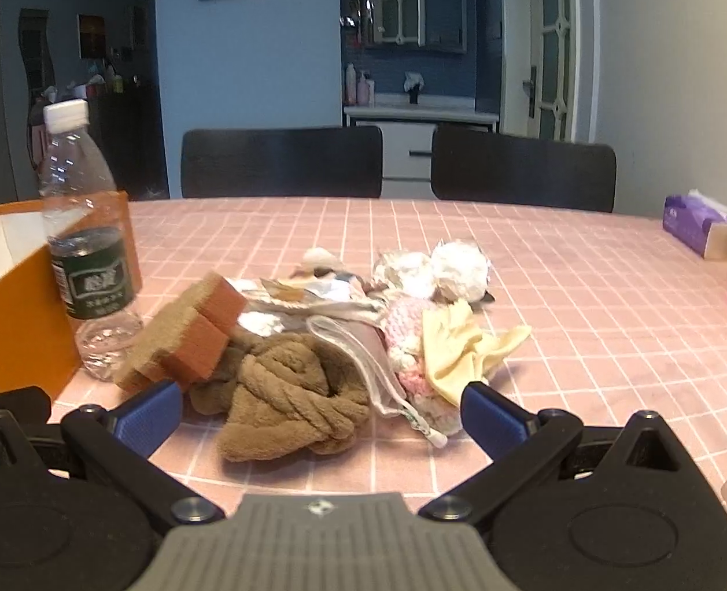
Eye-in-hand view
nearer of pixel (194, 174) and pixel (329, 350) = pixel (329, 350)
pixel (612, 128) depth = 39.9 inches
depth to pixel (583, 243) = 23.9 inches
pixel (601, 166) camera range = 30.5 inches
